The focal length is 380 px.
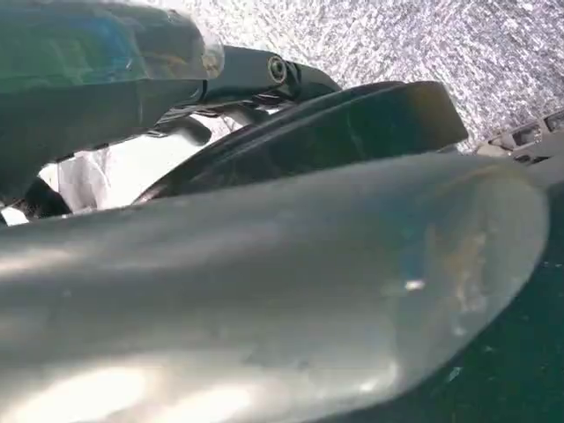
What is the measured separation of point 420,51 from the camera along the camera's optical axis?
37.2 cm

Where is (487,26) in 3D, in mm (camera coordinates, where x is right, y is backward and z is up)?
(175, -328, 158)

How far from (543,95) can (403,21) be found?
147mm

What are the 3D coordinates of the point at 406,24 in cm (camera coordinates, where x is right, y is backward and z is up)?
(12.2, -37.6, 18.5)

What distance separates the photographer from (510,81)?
0.33 metres

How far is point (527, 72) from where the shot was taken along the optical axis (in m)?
0.32

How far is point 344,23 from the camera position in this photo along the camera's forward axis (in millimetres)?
424

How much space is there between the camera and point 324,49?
44.9 centimetres

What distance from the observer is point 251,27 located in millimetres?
525

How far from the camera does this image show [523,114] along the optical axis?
0.32 meters

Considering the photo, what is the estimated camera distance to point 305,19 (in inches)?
18.08

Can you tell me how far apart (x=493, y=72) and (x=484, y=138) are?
5.7 cm

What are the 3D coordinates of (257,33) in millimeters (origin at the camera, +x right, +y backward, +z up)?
(-34, -520, 246)

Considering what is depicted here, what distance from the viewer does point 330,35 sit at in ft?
1.44
